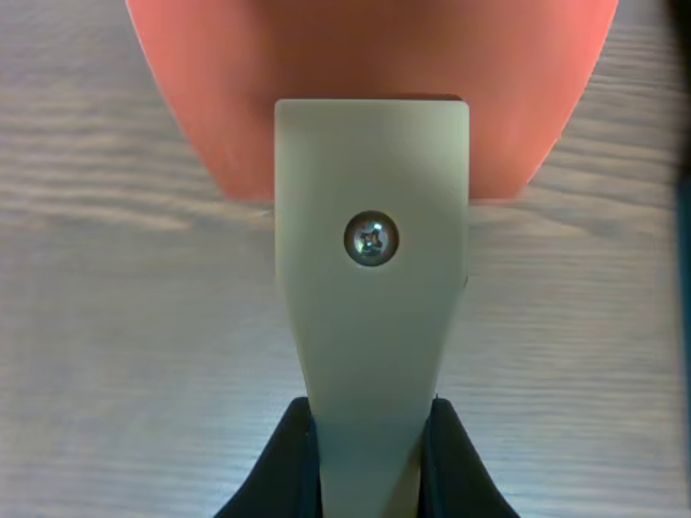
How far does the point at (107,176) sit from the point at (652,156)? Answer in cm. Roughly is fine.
32 centimetres

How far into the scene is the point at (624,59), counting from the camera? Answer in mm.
272 millimetres

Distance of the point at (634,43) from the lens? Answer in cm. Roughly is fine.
27 centimetres

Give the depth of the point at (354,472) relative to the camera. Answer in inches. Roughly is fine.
3 inches

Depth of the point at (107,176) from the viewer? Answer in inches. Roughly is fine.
11 inches

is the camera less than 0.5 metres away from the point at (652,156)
yes

